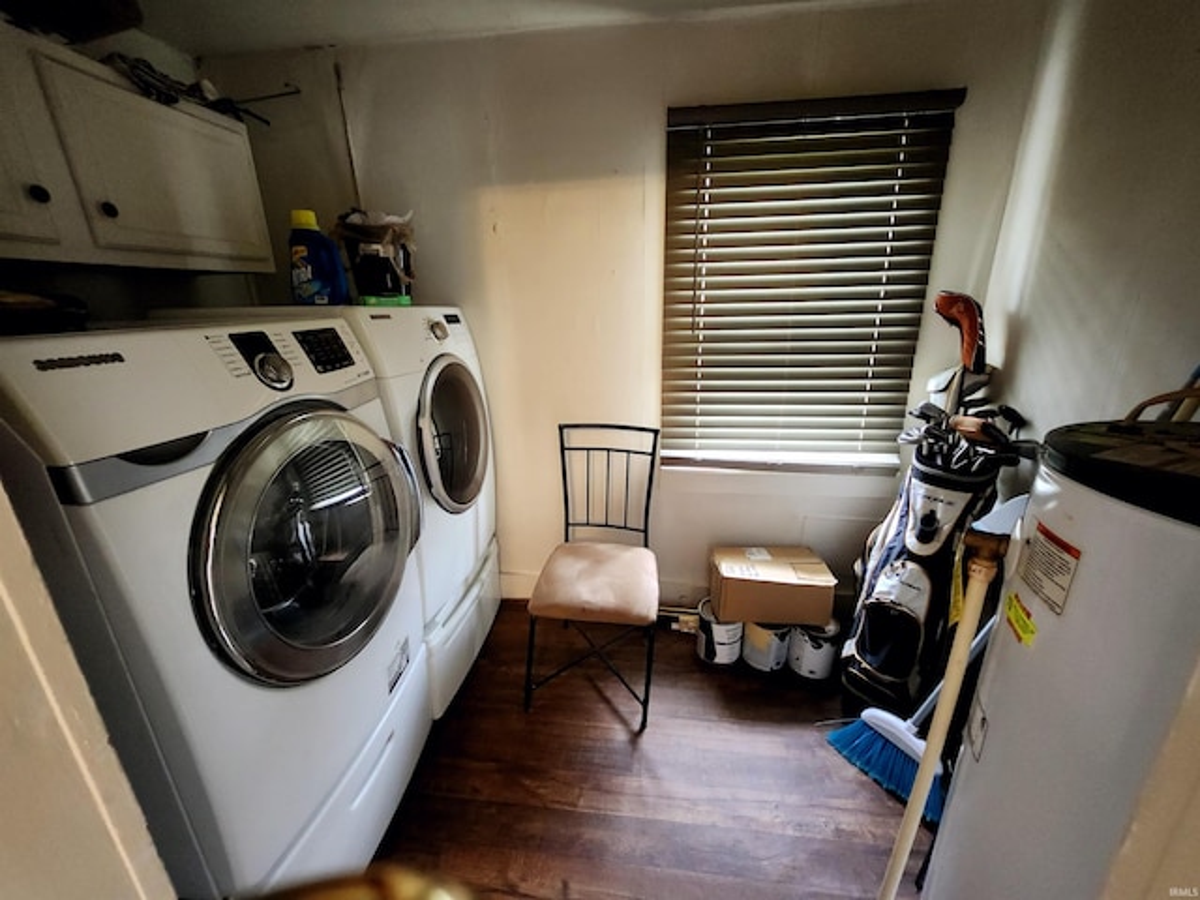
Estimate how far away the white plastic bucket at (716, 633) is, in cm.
162.8
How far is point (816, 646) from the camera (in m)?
1.548
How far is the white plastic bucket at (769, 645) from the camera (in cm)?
159.7
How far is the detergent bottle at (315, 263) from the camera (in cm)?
132.6
